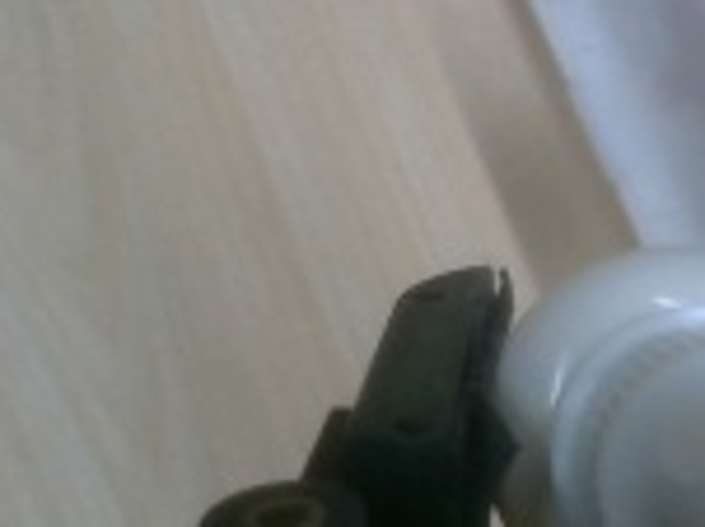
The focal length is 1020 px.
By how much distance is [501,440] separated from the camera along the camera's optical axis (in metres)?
0.08

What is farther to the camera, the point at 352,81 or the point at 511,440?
the point at 352,81

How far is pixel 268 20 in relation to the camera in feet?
0.82

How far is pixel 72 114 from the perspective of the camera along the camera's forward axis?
0.25m

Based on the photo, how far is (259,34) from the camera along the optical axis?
250 millimetres

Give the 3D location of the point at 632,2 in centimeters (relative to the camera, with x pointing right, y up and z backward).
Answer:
(5.1, 4.8, -18.1)

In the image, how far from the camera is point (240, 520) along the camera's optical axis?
7.2 centimetres

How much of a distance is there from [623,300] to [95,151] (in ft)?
0.62

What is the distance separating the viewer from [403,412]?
79 mm

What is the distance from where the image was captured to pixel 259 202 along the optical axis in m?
0.25

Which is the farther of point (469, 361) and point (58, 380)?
point (58, 380)

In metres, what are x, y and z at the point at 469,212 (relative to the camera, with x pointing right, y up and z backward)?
(0.028, 0.012, -0.240)

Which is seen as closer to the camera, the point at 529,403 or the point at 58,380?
the point at 529,403

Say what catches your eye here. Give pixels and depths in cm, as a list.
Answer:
- small white bottle (674, 431): 6.9 cm

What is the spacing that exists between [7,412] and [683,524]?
0.21 metres

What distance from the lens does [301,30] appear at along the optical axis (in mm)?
249

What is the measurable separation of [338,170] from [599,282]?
0.16m

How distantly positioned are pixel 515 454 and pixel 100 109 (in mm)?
191
